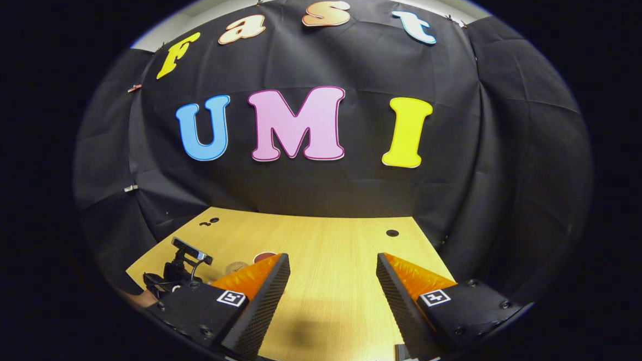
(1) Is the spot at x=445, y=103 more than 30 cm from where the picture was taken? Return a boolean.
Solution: True
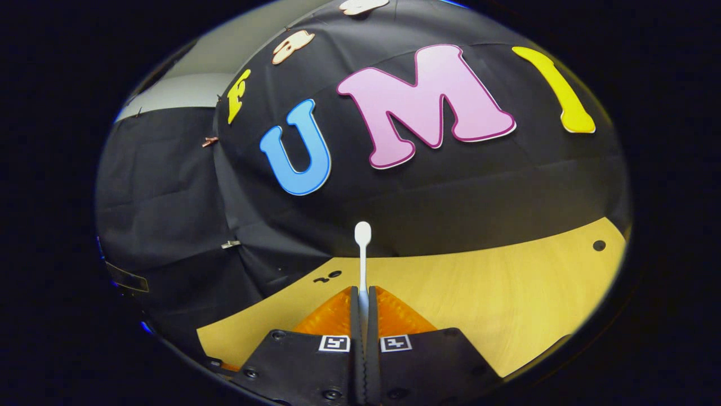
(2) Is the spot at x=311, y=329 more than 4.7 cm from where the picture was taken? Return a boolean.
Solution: True
